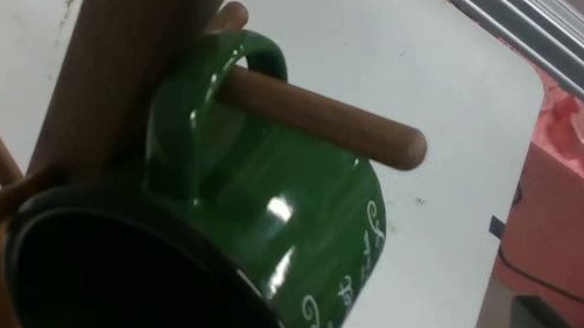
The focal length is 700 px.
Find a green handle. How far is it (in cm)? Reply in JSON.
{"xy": [180, 125], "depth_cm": 15.3}
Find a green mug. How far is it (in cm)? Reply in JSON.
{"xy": [233, 241], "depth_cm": 15.6}
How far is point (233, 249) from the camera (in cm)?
15.4
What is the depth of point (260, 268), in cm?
15.5
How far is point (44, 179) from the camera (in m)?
0.211
